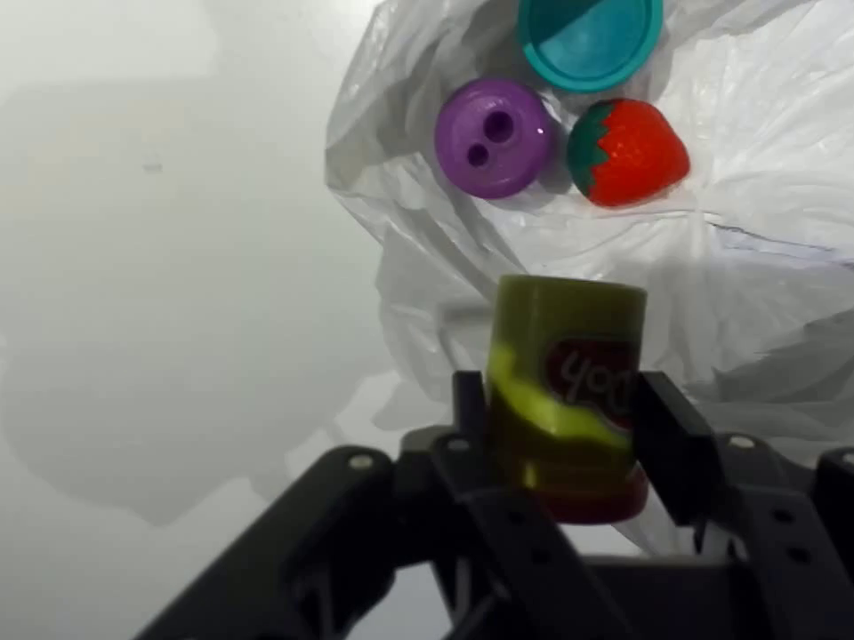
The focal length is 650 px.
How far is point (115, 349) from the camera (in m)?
0.377
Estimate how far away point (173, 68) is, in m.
0.319
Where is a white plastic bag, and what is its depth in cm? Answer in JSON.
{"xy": [817, 259], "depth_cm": 28.9}
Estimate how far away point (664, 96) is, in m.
0.282
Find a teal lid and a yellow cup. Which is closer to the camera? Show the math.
Teal lid: at (588, 38), depth ≈ 23.5 cm
Yellow cup: at (565, 352), depth ≈ 16.1 cm
Compare the depths: 16.1 < 23.5
Closer to the camera: yellow cup
